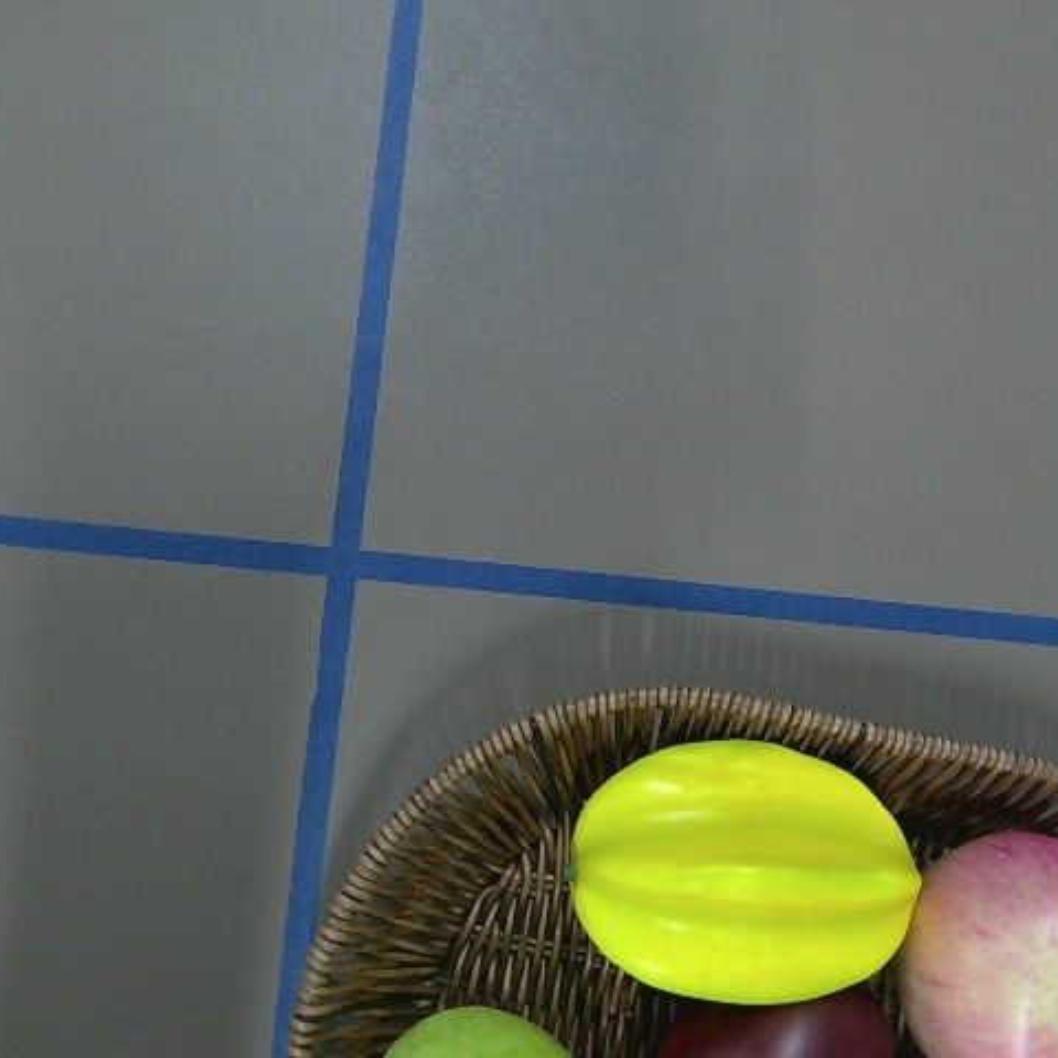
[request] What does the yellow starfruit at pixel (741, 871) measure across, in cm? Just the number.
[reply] 10.0
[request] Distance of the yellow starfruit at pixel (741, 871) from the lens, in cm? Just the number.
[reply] 28.6
